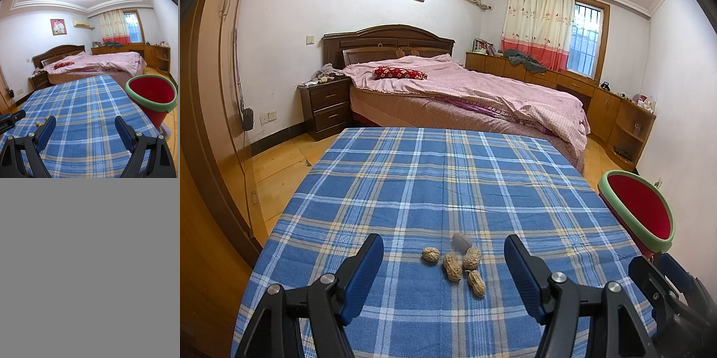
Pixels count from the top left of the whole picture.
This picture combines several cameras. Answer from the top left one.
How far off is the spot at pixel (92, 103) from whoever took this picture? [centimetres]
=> Estimated at 30.1 cm.
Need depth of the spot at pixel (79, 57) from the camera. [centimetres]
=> 243.8 cm, roughly.
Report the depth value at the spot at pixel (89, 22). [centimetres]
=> The spot at pixel (89, 22) sits about 312.0 cm away.
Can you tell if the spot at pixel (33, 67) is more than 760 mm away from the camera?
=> yes
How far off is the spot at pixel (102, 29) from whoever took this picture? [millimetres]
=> The camera is 3049 mm from the spot at pixel (102, 29).
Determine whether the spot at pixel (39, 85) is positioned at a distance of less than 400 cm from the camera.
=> yes
